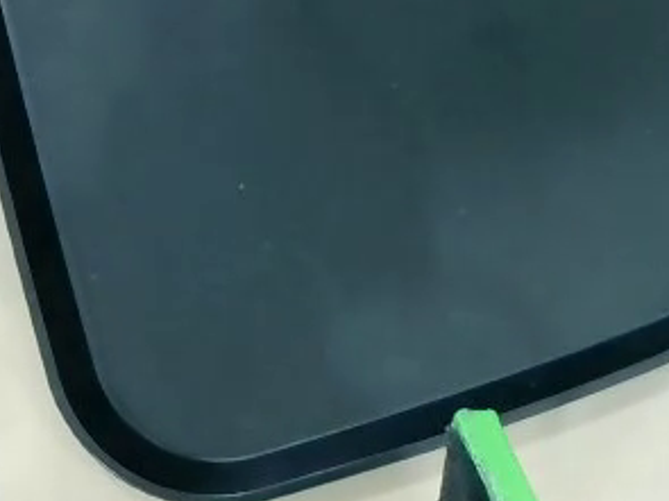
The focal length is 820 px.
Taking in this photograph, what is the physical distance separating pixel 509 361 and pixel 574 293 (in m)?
0.034

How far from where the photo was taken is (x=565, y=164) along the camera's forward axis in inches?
11.45

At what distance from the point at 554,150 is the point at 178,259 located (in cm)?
14.0

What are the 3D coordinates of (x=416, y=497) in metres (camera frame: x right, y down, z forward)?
(0.030, 0.087, 0.281)

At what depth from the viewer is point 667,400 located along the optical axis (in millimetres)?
287

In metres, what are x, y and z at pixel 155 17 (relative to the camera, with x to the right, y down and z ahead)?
(-0.065, -0.087, 0.290)

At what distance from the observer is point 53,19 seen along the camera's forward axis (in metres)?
0.289

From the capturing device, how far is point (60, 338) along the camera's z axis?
0.269m

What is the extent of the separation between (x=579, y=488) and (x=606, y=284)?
7.4 cm

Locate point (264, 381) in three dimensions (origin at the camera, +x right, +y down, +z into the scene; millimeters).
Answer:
(-23, 45, 279)

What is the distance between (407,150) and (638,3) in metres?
0.113

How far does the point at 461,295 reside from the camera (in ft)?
0.934

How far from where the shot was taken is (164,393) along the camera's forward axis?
0.909ft

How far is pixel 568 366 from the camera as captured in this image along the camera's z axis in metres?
0.281

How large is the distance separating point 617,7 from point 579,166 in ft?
0.219

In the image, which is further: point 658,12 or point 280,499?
point 658,12

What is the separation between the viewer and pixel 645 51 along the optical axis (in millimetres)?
297

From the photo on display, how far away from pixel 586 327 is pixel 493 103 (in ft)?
0.285

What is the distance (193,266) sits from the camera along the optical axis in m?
0.282
